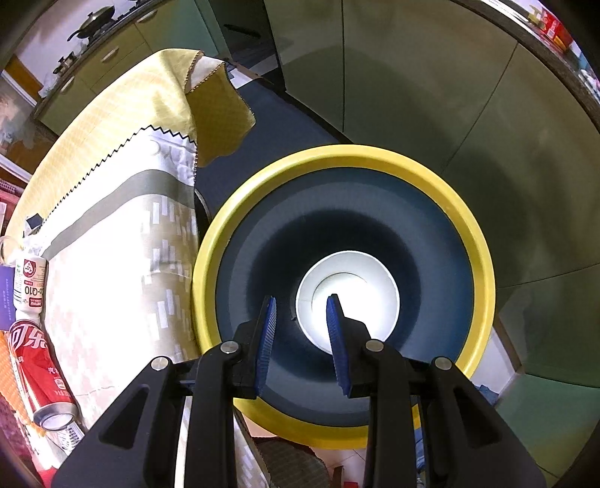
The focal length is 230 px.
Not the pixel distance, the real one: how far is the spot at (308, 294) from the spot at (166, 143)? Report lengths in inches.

I get 7.4 in.

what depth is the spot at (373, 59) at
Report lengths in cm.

Somewhere near 39.8 cm.

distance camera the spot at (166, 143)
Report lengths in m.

I'd say 0.159 m.

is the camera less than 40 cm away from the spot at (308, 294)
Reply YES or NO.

YES

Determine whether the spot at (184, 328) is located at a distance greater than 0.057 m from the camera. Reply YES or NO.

YES

